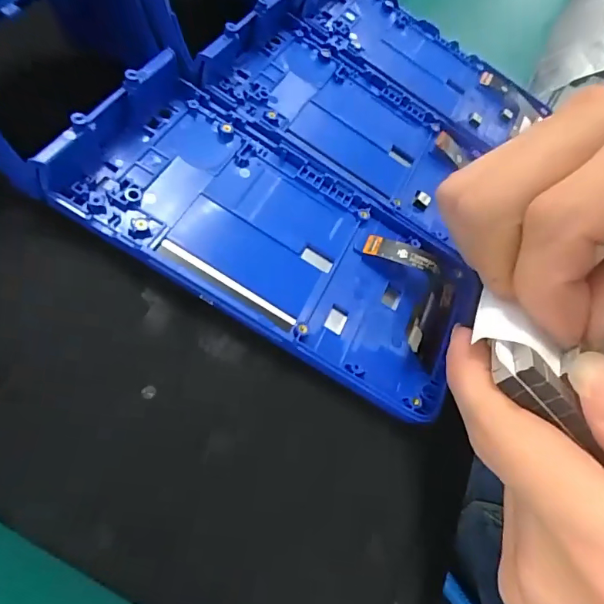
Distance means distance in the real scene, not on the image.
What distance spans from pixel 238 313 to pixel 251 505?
2.57 inches

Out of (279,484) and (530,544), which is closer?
(530,544)

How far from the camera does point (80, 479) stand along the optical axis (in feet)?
0.436

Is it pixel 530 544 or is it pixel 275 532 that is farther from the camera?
pixel 275 532

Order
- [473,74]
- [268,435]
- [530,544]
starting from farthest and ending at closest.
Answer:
[473,74] → [268,435] → [530,544]

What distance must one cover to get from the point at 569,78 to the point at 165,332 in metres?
1.229

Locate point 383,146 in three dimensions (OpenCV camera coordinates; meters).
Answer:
(0.041, -0.078, 0.233)

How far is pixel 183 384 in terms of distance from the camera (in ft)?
0.514

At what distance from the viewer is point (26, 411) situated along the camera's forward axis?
0.444 feet

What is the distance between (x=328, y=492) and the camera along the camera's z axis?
15.4 centimetres

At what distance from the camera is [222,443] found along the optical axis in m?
0.153

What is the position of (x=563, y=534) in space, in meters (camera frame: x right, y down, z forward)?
(0.061, 0.055, 0.109)

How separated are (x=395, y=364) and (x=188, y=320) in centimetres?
8.1

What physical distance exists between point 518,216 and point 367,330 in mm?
71

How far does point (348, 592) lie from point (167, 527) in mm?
60

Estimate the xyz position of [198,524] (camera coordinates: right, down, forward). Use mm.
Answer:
(-31, 66, 137)

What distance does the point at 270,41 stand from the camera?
0.777 feet

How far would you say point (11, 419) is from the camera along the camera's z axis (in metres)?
0.133

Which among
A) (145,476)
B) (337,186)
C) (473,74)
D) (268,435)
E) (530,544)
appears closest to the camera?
(530,544)

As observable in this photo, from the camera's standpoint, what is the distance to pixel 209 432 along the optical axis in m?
0.153

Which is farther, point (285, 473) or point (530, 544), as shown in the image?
point (285, 473)

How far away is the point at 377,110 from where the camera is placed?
0.242 meters

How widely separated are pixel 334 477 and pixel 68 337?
0.100m
